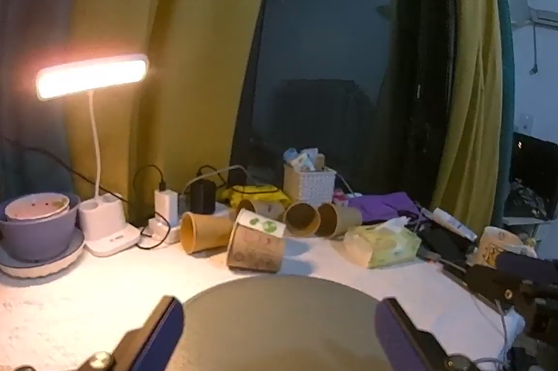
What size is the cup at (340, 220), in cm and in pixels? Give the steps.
Actual span ≈ 8.9 cm
Opposite edges: (319, 219), (361, 222)
Span in the image = sqrt((361 - 319)^2 + (222 - 219)^2) = 42 px
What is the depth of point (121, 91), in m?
0.408
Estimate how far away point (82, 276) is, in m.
0.372
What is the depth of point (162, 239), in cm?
51.6
